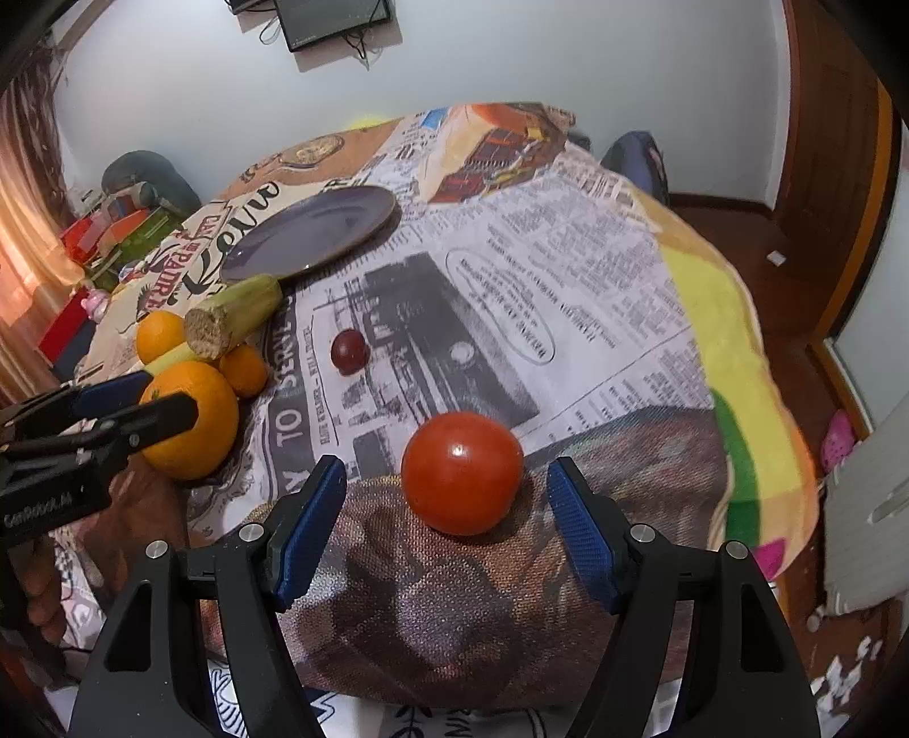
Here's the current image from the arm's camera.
Moving sideways at a steady speed, the grey plate near (313,231) would exit the picture slowest by heading which way, left or right? Answer in JSON. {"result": "right"}
If an object sitting exactly at the photo's centre swapped places with the grey plate near (313,231), which way would the grey plate near (313,231) move, left or right? Answer in JSON. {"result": "right"}
